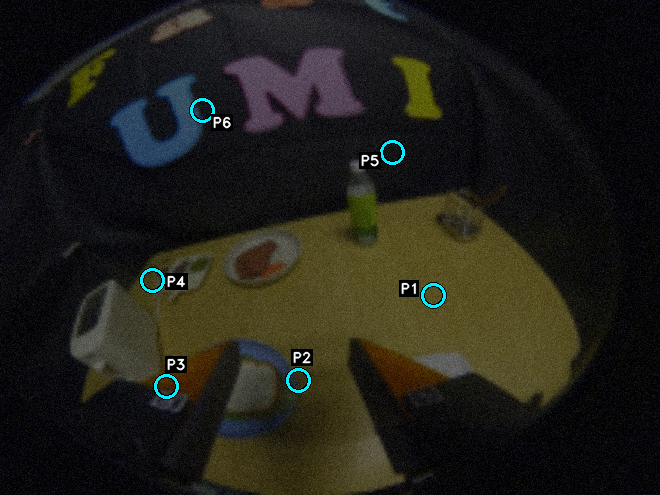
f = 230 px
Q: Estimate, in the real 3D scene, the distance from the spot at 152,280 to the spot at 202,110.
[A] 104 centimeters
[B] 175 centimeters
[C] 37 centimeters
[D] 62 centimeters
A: D
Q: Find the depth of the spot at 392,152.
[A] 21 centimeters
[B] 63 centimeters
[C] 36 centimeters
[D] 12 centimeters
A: B
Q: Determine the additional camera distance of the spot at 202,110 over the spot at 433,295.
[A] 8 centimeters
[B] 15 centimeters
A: A
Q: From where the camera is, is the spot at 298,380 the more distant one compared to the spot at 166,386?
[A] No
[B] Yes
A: B
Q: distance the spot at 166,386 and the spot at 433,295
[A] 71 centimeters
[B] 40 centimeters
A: B
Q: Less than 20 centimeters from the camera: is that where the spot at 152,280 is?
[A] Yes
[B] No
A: B
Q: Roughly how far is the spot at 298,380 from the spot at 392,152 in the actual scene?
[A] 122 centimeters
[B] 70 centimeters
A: B
